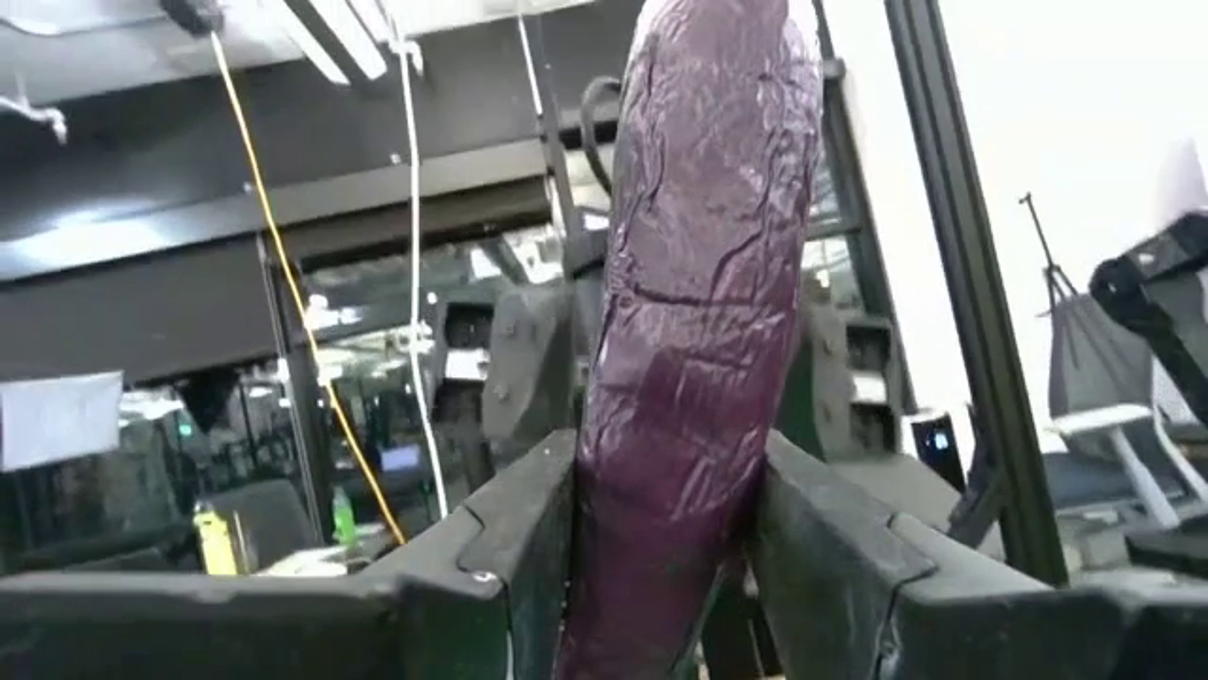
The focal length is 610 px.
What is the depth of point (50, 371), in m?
2.758
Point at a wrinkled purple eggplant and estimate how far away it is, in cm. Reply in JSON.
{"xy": [699, 284], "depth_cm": 8.9}
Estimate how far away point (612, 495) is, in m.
0.089
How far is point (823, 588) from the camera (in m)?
0.073
